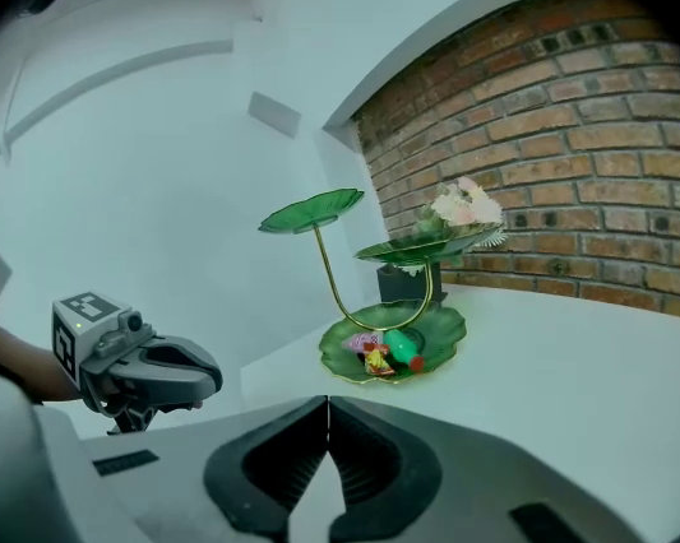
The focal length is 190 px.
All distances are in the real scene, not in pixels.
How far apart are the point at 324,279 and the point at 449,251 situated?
2.132ft

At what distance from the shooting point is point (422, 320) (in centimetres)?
34.9

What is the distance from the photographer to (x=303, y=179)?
0.780m

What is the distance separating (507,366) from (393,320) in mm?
228

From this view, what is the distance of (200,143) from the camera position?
1.951 feet

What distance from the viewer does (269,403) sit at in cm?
26.6

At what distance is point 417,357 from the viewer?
0.713 ft

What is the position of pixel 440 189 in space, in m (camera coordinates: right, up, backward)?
(0.221, 0.186, -0.395)

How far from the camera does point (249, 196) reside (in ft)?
2.250

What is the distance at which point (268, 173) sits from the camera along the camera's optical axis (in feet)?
2.355

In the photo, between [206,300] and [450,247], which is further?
[206,300]

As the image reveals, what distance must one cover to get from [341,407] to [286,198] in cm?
79.0

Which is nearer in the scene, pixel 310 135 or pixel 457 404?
pixel 457 404

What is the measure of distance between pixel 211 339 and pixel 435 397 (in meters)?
0.738

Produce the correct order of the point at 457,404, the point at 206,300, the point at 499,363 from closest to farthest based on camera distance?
the point at 457,404, the point at 499,363, the point at 206,300

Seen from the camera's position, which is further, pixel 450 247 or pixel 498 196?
pixel 498 196

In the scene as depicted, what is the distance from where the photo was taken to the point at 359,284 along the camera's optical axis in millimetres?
787

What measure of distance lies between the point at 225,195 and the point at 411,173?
26.45 inches

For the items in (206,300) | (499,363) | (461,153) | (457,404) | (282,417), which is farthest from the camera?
(206,300)

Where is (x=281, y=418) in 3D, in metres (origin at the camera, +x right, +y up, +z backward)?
(-0.026, -0.063, -0.067)

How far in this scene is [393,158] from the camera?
665 millimetres

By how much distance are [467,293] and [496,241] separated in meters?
0.167

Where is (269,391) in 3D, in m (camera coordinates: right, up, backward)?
(-0.128, -0.216, -0.296)
